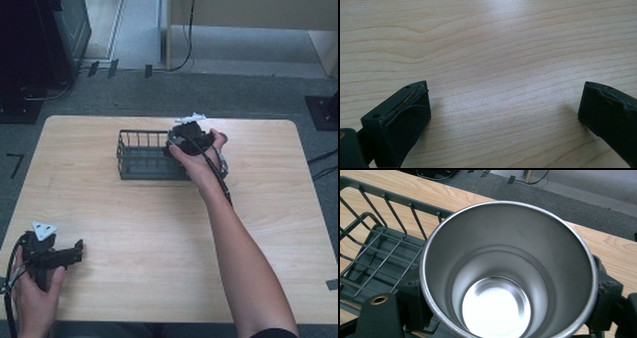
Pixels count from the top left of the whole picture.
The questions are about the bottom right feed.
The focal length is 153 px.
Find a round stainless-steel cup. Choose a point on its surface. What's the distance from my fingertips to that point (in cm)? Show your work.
Where the fingertips would meet: at (500, 262), depth ≈ 11.2 cm
Round stainless-steel cup: at (504, 285), depth ≈ 11.8 cm
Ahead = object depth − fingertip depth = 11.8 − 11.2 = 0.6 cm
Right of the fingertips ≈ 0.4 cm
Down from the fingertips ≈ 1.8 cm
Straight-line distance = √(ahead² + right² + down²) = √(0.6² + 0.4² + 1.8²) = 1.9 cm
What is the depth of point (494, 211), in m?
0.082
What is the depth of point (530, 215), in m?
0.080
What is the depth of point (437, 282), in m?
0.074
